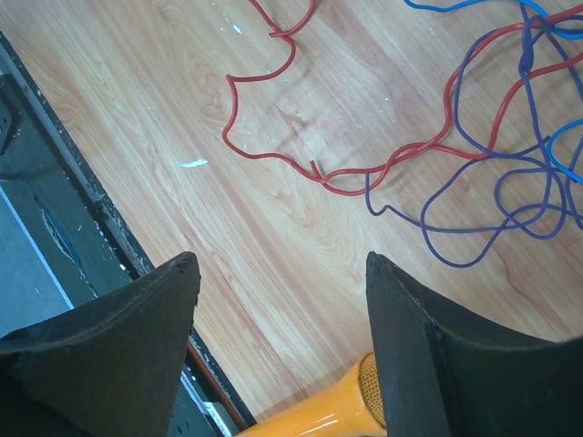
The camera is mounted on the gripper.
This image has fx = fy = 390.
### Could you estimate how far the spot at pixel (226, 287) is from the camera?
32.4 cm

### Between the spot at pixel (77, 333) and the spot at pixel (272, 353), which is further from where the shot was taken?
The spot at pixel (272, 353)

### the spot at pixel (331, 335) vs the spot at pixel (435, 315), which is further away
The spot at pixel (331, 335)

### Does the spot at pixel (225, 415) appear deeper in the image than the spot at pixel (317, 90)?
Yes

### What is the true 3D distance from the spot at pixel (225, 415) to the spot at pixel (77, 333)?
33.8 cm

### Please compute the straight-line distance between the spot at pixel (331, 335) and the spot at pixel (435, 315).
20.5 cm

